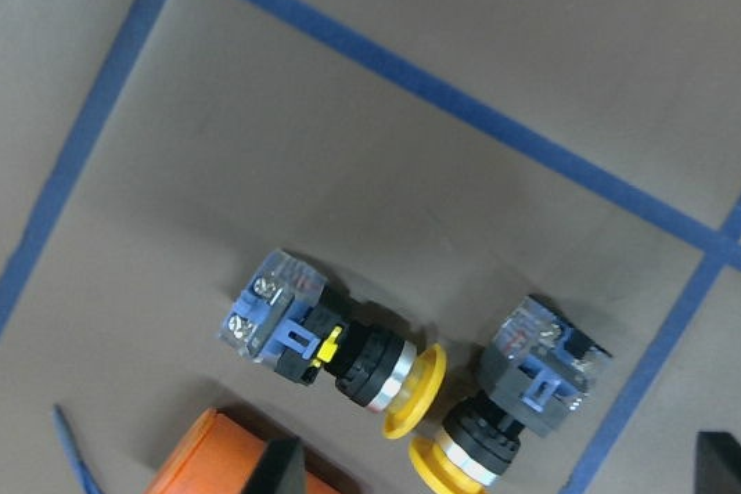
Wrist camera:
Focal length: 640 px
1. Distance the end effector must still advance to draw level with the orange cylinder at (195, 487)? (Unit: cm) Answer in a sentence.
Along the gripper's pointing direction, the orange cylinder at (195, 487) lies ahead of the fingertips by 5.3 centimeters.
